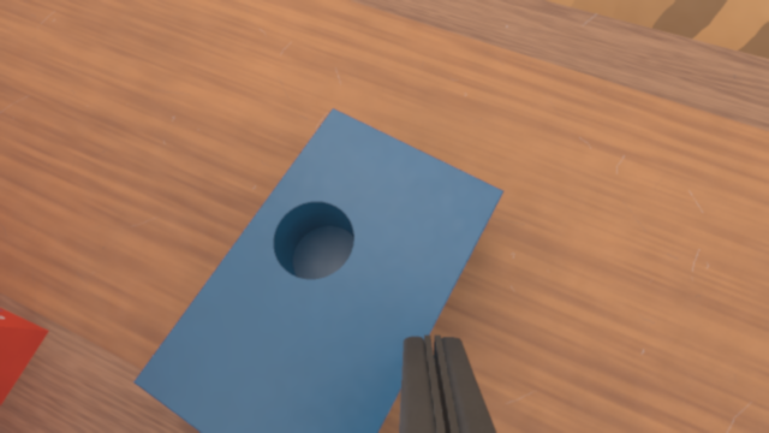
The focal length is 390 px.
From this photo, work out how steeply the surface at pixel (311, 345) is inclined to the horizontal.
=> 0 degrees.
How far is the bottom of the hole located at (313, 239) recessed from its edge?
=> 2.8 cm.
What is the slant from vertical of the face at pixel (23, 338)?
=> 0 degrees.
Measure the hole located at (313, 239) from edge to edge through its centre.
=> 2.9 cm.
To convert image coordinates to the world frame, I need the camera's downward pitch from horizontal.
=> 70 degrees.
